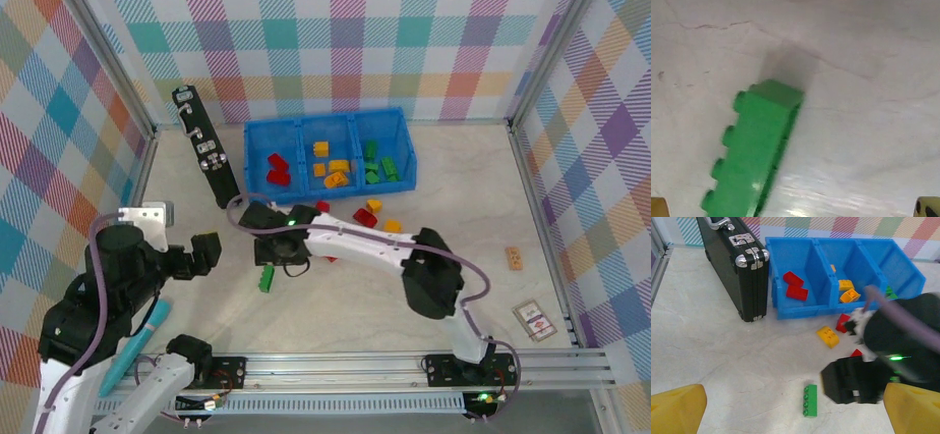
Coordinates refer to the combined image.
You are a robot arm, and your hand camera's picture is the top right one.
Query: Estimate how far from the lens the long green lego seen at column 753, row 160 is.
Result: 166 mm
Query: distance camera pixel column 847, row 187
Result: 194 mm
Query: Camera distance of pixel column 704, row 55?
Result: 194 mm
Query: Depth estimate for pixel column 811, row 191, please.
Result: 198 mm
